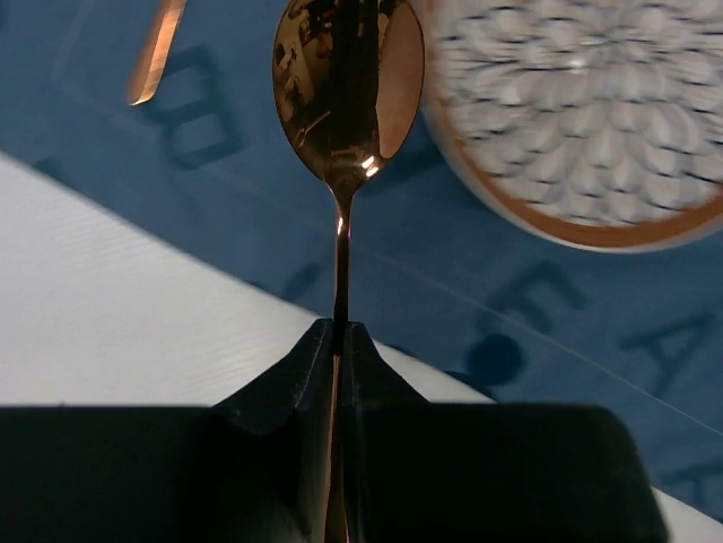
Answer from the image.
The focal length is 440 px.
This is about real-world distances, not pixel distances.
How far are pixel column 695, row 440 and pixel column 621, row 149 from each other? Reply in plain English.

distance from pixel column 695, row 440 to pixel column 621, row 149 is roughly 196 millimetres

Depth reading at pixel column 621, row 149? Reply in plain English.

From where the picture was taken, pixel column 621, row 149 is about 231 millimetres away.

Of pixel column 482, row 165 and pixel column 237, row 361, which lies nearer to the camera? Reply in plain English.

Measured from the camera, the closer of pixel column 482, row 165 and pixel column 237, row 361 is pixel column 482, row 165.

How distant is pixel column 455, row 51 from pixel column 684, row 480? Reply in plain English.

The Euclidean distance from pixel column 684, row 480 to pixel column 455, row 51 measures 305 millimetres.

